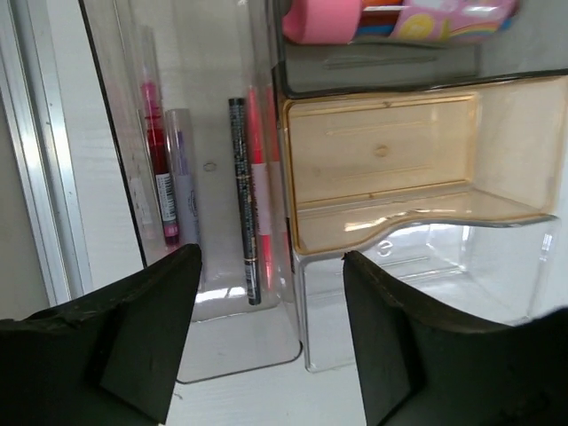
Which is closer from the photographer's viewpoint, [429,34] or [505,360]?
[505,360]

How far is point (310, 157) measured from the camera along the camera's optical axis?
23.7cm

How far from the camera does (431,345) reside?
0.06 meters

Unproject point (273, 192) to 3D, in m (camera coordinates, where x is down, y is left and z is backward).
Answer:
(-0.016, 0.007, -0.235)

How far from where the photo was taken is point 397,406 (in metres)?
0.08

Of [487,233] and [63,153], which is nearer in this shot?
[63,153]

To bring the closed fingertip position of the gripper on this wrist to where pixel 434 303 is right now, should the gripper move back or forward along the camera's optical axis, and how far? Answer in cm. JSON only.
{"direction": "back", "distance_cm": 6.2}

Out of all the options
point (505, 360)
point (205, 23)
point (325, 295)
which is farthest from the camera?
point (325, 295)

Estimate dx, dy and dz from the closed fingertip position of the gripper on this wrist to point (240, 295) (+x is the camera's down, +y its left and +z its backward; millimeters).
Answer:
(42, 26, -107)

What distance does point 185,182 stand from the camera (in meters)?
0.22

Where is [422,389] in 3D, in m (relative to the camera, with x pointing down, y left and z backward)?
(0.033, -0.026, -0.065)

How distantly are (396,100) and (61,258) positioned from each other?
0.25 meters

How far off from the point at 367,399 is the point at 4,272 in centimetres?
23.8

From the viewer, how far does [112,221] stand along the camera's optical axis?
0.740 ft

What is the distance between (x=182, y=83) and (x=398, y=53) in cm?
14.0

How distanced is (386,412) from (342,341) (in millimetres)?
208

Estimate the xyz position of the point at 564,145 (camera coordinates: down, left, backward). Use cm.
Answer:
(-4.0, -15.8, -19.4)

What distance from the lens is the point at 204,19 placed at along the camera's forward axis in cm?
20.2

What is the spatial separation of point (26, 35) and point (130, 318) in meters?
0.21

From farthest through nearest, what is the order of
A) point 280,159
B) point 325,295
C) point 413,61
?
1. point 325,295
2. point 413,61
3. point 280,159

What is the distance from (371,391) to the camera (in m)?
0.10

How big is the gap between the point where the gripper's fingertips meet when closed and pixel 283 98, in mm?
72

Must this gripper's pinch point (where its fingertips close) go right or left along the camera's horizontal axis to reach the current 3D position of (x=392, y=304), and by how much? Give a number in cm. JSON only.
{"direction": "right", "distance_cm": 3.3}

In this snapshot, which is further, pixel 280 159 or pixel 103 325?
pixel 280 159

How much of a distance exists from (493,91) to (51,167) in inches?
11.65

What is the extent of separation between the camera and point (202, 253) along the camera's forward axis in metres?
0.24

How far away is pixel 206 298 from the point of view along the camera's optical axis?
0.826 feet
